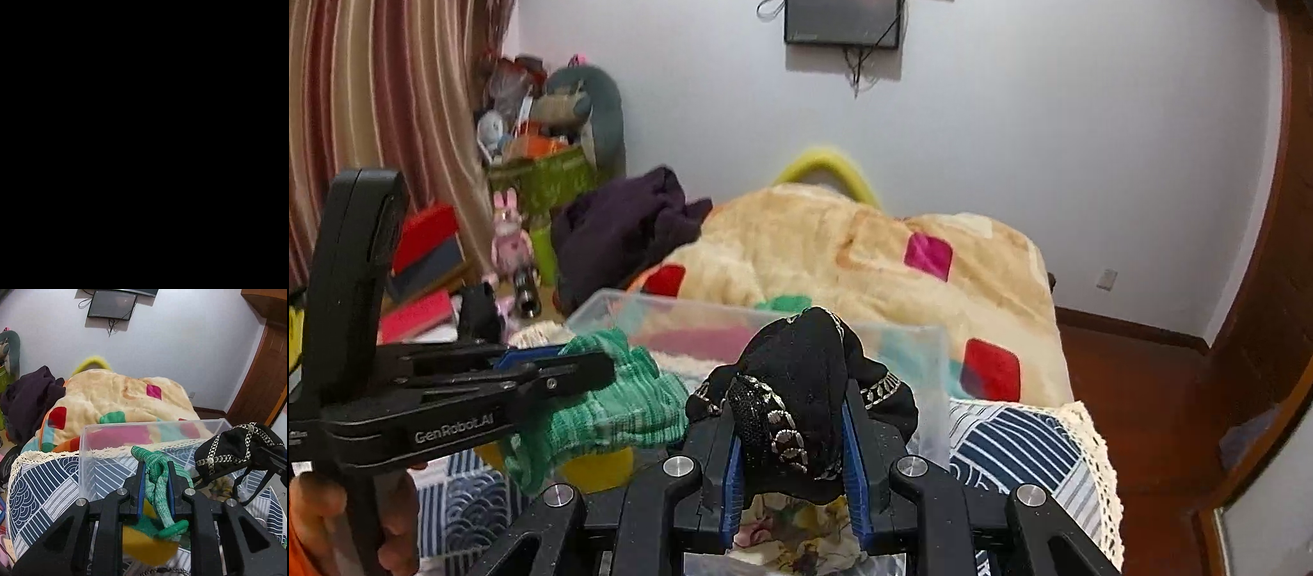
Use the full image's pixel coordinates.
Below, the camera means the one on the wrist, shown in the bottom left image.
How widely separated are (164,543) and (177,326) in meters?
1.59

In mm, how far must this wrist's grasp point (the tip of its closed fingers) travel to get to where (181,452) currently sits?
143

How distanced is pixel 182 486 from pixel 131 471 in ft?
0.46

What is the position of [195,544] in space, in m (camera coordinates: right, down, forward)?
(0.021, 0.049, 0.041)

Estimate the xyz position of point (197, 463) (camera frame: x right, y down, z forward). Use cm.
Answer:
(6.4, 3.7, 14.9)

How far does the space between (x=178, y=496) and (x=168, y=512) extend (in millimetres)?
14

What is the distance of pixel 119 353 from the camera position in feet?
3.89

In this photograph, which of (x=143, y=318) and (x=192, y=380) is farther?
(x=192, y=380)

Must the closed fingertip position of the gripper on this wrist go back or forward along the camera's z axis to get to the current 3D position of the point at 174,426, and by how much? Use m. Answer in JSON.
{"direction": "forward", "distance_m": 0.082}

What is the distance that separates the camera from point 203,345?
1.27 meters

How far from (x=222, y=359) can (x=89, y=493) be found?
202.8cm

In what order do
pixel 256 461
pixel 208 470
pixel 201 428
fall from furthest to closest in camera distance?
pixel 201 428 > pixel 208 470 > pixel 256 461

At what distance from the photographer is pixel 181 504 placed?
0.07m

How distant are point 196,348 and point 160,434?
1.57 meters

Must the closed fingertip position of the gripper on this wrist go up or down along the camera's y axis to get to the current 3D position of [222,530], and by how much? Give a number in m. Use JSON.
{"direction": "down", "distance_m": 0.021}

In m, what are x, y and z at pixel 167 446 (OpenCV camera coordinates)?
(0.045, 0.028, 0.255)

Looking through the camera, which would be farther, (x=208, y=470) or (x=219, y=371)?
(x=219, y=371)

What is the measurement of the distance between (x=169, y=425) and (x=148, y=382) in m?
0.54

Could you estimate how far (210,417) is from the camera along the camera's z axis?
1.96 meters

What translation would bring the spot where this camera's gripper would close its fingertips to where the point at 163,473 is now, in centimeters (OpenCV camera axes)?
(0.3, -0.2, -2.6)

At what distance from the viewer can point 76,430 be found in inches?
17.55

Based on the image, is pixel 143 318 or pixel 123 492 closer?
pixel 123 492

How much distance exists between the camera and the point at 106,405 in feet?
1.75

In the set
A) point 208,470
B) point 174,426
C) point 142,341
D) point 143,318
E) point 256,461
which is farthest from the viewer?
point 142,341

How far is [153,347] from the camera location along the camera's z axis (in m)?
1.21

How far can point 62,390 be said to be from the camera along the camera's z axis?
0.49m

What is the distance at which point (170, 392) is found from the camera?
0.70 m
